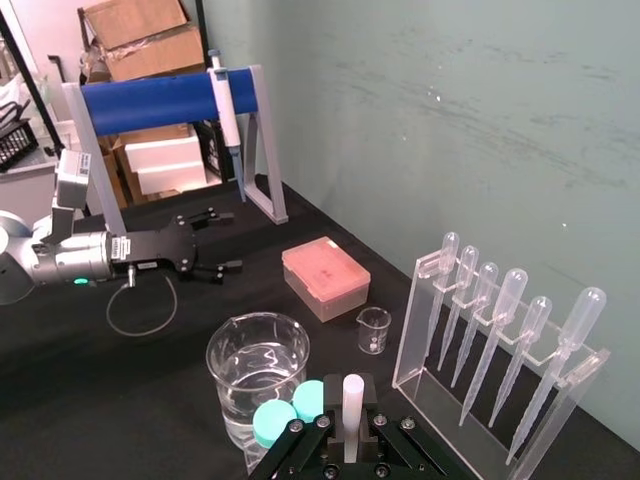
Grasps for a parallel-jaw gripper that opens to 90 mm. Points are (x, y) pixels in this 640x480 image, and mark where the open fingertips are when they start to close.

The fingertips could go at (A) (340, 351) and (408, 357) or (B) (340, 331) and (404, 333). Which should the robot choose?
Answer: B

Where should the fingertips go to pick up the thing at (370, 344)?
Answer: [[348, 330], [396, 337]]

